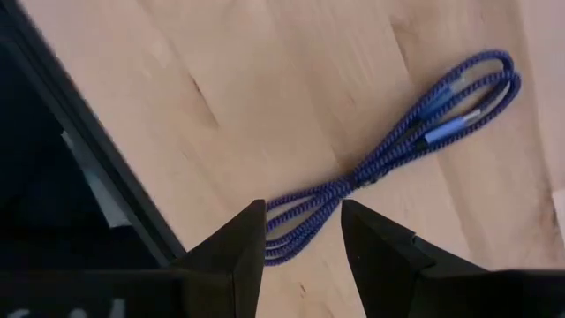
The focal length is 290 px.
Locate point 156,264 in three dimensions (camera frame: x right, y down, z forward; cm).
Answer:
(-7.5, 6.2, 17.1)

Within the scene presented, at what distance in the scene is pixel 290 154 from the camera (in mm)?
144

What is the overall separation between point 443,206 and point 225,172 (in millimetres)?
114

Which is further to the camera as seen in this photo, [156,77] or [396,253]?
[156,77]

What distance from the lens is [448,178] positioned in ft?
0.463

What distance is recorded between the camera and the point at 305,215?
0.500ft

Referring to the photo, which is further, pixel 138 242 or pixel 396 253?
pixel 138 242

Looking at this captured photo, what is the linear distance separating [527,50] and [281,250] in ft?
0.489

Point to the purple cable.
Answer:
(398,145)

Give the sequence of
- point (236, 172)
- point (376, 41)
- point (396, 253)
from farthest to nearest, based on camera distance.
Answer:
point (236, 172) > point (376, 41) > point (396, 253)

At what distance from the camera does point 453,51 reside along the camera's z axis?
0.410 feet

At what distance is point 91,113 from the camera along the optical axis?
0.479ft

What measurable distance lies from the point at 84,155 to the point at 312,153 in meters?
0.123

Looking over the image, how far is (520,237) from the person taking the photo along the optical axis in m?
0.148

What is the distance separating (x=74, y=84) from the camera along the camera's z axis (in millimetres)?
142

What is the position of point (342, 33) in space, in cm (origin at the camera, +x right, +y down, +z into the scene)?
(2.7, -5.7, 12.6)

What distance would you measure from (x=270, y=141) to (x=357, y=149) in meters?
0.043

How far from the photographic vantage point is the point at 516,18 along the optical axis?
0.120m
